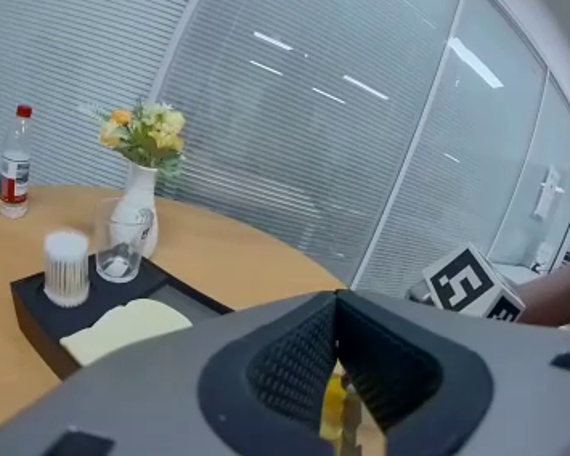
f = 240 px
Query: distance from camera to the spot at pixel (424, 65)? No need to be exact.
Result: ~84 centimeters
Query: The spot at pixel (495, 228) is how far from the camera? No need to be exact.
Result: ~138 centimeters
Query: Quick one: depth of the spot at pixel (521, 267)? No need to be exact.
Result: ~161 centimeters
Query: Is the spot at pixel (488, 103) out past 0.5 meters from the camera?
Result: yes
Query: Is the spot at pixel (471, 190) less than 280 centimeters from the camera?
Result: yes
